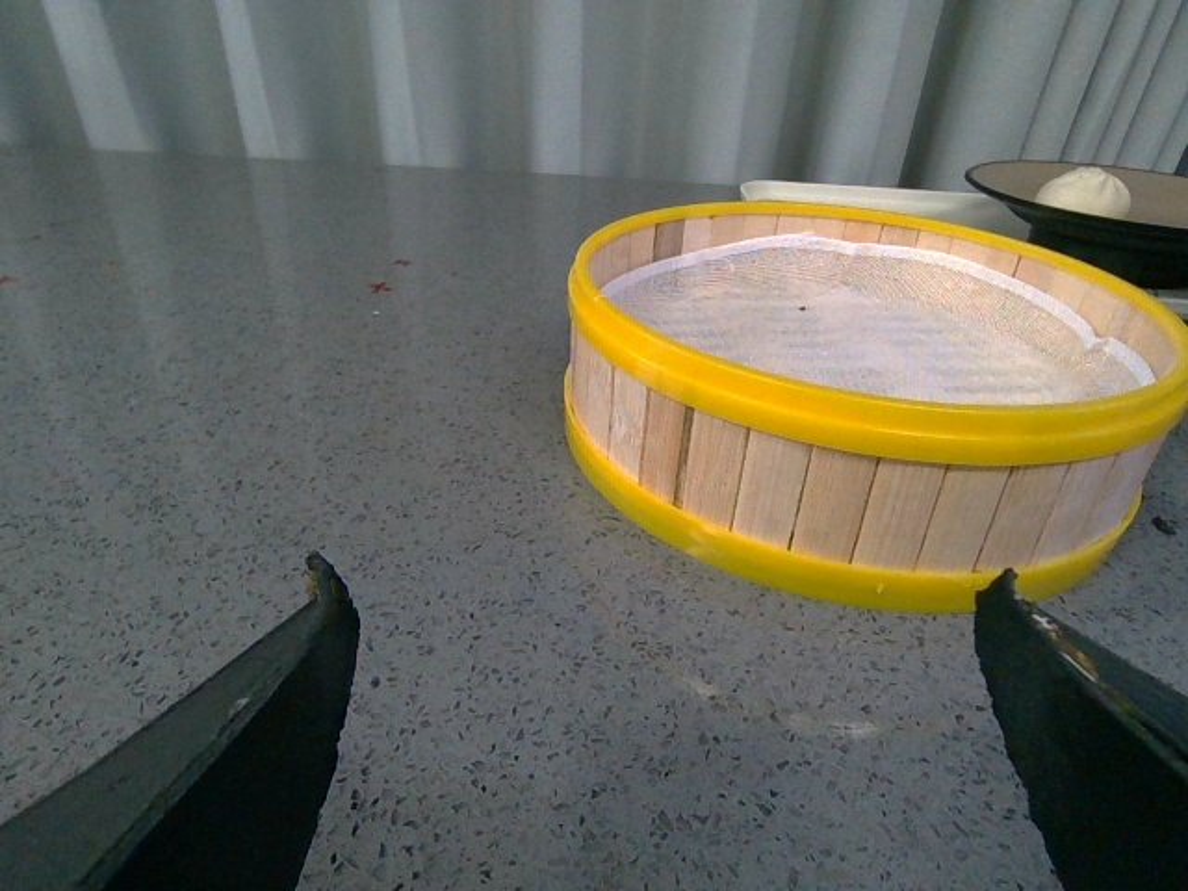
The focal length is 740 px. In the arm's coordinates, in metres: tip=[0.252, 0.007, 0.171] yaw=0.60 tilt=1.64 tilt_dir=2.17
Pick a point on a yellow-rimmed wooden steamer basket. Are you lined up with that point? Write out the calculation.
Yellow-rimmed wooden steamer basket: pixel (813, 490)
Where the gripper would land, going straight down: below the image
Error right in the image ≈ 0.052 m
Error up in the image ≈ 0.095 m
Image right, in the arm's axes = (cos(yaw), sin(yaw)) = (cos(0.60), sin(0.60)) = (0.825, 0.565)
Image up, in the arm's axes = (-sin(yaw), cos(yaw)) = (-0.565, 0.825)
Move = error right × image right + error up × image up = 0.052 × (0.825, 0.565) + 0.095 × (-0.565, 0.825) = (-0.011, 0.108) m
Target = tip + move = (0.252, 0.007) + (-0.011, 0.108) = (0.241, 0.115) m
Distance to move = √((-0.011)² + 0.108²) = 0.109 m
Lined up (within 0.02 m)? 0.109 ≥ 0.02, so no
